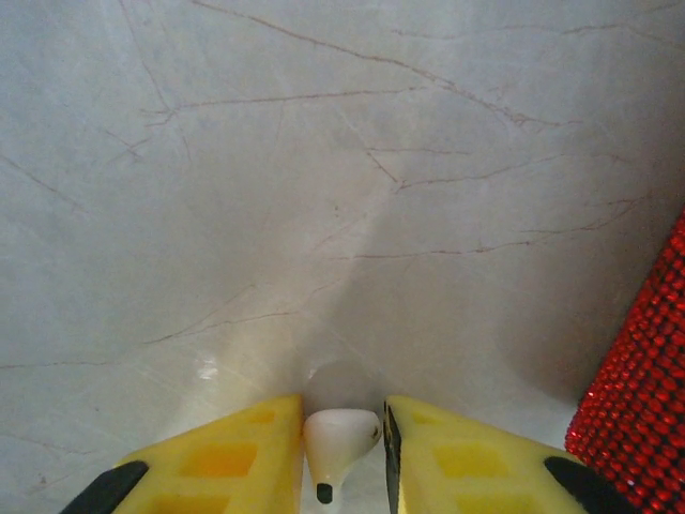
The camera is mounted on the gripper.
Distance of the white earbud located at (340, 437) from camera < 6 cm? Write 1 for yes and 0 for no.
0
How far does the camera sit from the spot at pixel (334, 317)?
about 8.4 cm
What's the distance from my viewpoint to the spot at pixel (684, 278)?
about 6.5 cm
